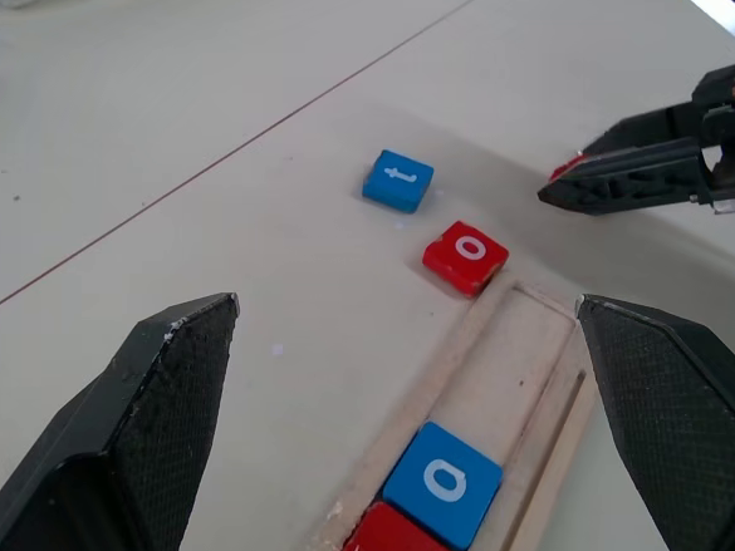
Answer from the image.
Q: Guess how far the spot at x=425, y=507 is from the lens. Give it in cm.
A: 15.5 centimeters.
Q: distance camera the spot at x=388, y=497
Give it in cm.
A: 15.6 centimeters.
Q: Let me know the depth of the spot at x=554, y=260. Give it in cm.
A: 24.8 centimeters.
Q: Work out how far the spot at x=525, y=481 is from the camera's viewpoint. Give it in cm.
A: 17.1 centimeters.
Q: Give an estimate of the distance between the spot at x=388, y=497 and the spot at x=554, y=260. Give it in cm.
A: 14.9 centimeters.
Q: What depth does the camera see the spot at x=665, y=234 at (cm)?
A: 27.0 centimeters.
Q: Work out how far the spot at x=327, y=203 is from the camera's viewpoint. Give it in cm.
A: 25.1 centimeters.
Q: Distance of the spot at x=336, y=342 from the lens (cm)?
A: 20.0 centimeters.
